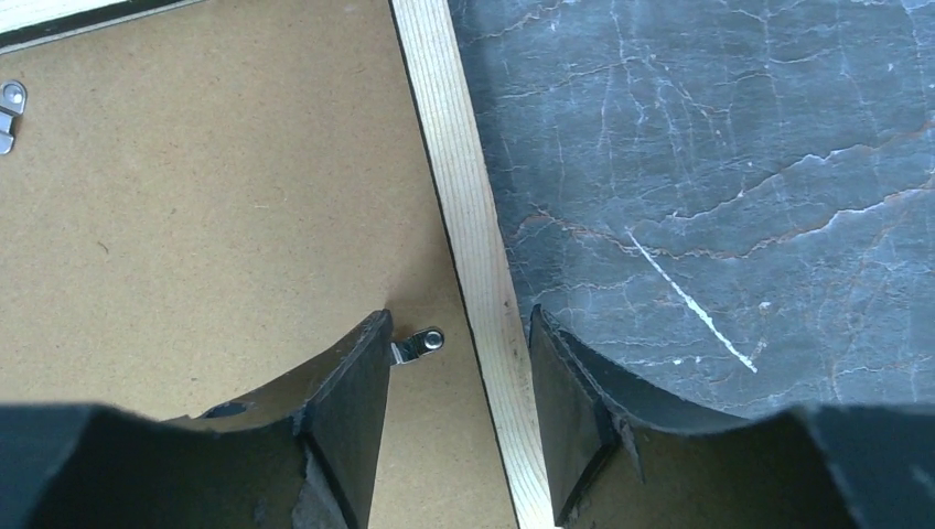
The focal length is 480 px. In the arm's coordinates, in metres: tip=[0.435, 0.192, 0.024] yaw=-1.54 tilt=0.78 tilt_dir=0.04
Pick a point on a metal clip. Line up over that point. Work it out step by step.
Metal clip: at (427, 341)
Where the gripper would land: (460, 313)
Error right in the picture ≈ -0.011 m
Error up in the picture ≈ -0.010 m
Picture right, in the arm's axes = (cos(yaw), sin(yaw)) = (cos(-1.54), sin(-1.54)) = (0.031, -1.000)
Picture up, in the arm's axes = (-sin(yaw), cos(yaw)) = (1.000, 0.031)
Move = error right * picture right + error up * picture up = -0.011 * (0.031, -1.000) + (-0.010) * (1.000, 0.031) = (-0.010, 0.011) m
New position = tip + move = (0.435, 0.192) + (-0.010, 0.011) = (0.425, 0.203) m
Distance to move = sqrt((-0.010)^2 + 0.011^2) = 0.015 m
Lined up before the move (within 0.02 m)? 0.015 < 0.02, so yes
